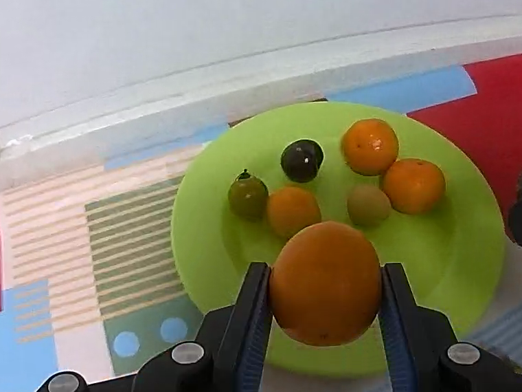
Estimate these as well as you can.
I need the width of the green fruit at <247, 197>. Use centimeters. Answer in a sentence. The green fruit at <247, 197> is roughly 2.7 centimeters across.
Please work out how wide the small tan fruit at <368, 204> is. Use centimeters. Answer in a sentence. The breadth of the small tan fruit at <368, 204> is about 2.7 centimeters.
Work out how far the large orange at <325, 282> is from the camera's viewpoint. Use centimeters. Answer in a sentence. The distance from the camera to the large orange at <325, 282> is 9.7 centimeters.
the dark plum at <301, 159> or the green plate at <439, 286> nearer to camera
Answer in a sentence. Depth-wise, of the dark plum at <301, 159> and the green plate at <439, 286>, the nearer is the green plate.
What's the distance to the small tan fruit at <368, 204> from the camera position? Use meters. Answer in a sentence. From where the picture was taken, the small tan fruit at <368, 204> is about 0.268 meters away.
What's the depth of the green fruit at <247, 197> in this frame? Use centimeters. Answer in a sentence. Relative to the camera, the green fruit at <247, 197> sits at a depth of 26.3 centimeters.
